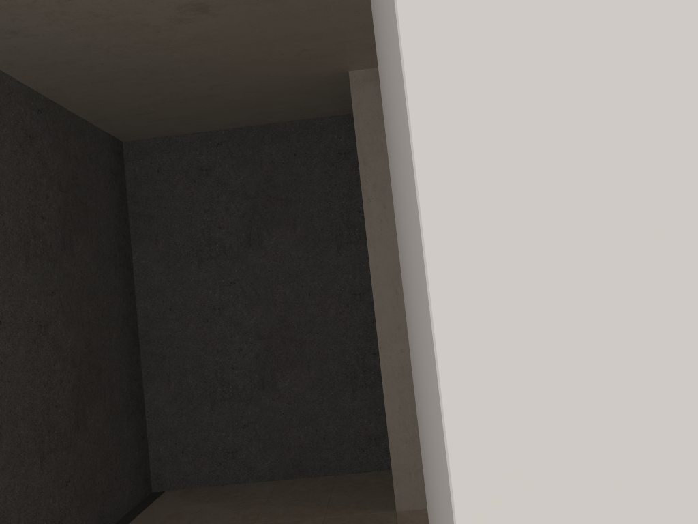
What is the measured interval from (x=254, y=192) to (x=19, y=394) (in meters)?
2.03

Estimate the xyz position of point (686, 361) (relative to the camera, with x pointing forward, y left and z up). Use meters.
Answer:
(0.42, -0.24, -0.07)

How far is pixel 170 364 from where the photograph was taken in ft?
14.0

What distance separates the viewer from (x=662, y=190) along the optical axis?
1.41 feet

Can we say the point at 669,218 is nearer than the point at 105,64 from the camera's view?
Yes

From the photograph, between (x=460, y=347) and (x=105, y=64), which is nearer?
(x=460, y=347)

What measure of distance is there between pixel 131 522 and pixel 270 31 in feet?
9.57

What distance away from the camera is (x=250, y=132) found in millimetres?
4330

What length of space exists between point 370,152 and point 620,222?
3.09m

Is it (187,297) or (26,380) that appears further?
(187,297)

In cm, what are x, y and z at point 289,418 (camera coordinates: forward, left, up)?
(420, 41, -109)

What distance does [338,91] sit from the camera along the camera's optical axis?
3.82 metres

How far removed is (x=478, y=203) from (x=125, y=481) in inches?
157

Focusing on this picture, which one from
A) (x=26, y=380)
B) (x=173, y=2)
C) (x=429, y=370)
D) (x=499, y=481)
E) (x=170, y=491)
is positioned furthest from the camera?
(x=170, y=491)

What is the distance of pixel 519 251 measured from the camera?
43cm

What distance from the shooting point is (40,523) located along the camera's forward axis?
9.56ft

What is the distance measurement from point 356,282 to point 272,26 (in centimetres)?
191

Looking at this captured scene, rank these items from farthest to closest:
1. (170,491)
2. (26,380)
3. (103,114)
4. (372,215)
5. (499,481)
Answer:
(170,491) > (103,114) > (372,215) > (26,380) > (499,481)

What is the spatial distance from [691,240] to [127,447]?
160 inches

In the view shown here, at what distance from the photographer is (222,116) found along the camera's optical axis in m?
4.05

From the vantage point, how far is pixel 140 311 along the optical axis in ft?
14.1

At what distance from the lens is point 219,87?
353 centimetres

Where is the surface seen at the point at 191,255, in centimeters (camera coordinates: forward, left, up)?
(430, 112, 5)
